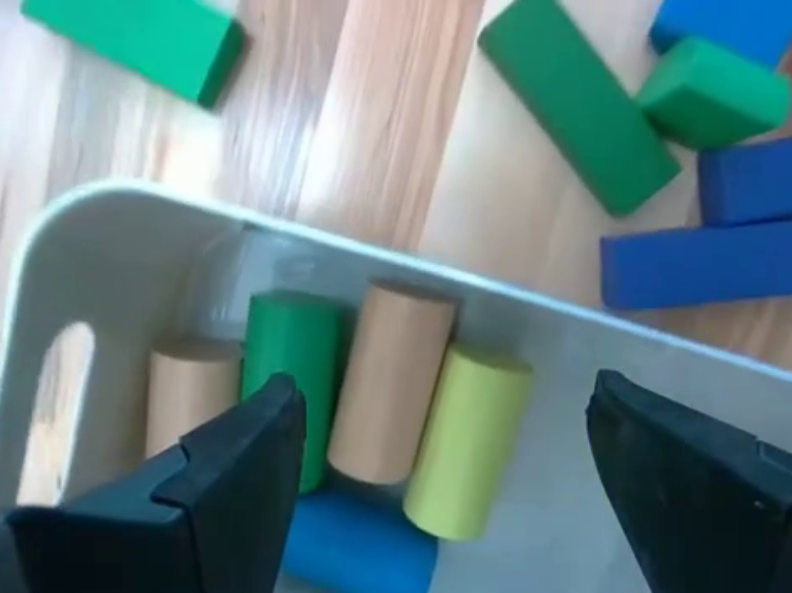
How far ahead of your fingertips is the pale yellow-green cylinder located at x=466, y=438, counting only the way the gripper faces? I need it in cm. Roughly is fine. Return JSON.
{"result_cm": 5}
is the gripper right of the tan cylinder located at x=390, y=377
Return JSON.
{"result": true}
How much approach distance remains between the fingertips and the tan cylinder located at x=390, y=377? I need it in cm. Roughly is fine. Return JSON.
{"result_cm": 5}
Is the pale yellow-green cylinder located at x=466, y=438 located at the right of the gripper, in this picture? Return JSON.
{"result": true}
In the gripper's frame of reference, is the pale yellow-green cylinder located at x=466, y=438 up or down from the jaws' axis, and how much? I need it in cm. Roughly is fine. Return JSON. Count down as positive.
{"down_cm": 4}
